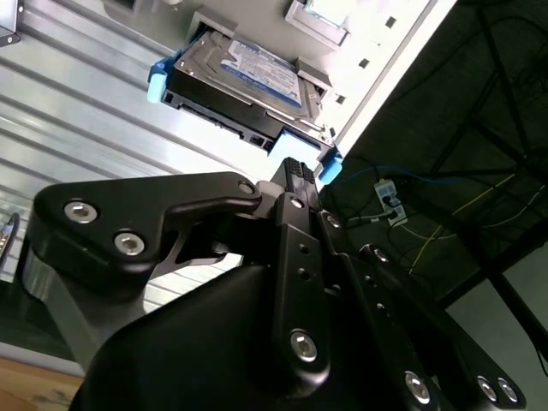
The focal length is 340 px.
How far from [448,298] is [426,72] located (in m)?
1.139

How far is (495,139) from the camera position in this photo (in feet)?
3.462

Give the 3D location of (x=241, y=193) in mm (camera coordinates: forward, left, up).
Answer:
(112, 11, 3)

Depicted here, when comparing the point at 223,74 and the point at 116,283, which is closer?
the point at 116,283

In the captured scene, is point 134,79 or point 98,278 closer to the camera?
point 98,278

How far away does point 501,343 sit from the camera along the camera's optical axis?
56.55 inches

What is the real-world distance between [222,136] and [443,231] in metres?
1.374

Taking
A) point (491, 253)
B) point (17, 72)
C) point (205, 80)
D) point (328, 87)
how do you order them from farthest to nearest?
point (491, 253), point (17, 72), point (328, 87), point (205, 80)

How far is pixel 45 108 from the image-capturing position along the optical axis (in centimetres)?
34.9

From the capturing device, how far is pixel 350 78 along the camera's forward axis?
0.329 metres

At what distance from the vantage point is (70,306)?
0.068 metres

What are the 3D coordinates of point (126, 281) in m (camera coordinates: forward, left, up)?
(0.068, 0.030, -0.016)

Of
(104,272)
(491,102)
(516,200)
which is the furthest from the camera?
(516,200)

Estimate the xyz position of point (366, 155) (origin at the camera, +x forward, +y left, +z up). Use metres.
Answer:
(1.291, -0.355, 0.185)

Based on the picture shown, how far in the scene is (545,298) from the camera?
1.247 metres

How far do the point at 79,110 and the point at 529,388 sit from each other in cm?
171.4

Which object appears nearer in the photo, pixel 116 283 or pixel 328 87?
pixel 116 283

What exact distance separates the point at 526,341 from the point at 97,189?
1735 mm

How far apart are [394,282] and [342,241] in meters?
0.022

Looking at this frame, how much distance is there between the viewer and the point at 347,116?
35.3 cm

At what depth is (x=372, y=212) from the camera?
1434 millimetres

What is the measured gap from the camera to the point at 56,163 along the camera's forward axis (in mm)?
386

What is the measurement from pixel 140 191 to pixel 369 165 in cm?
130.1
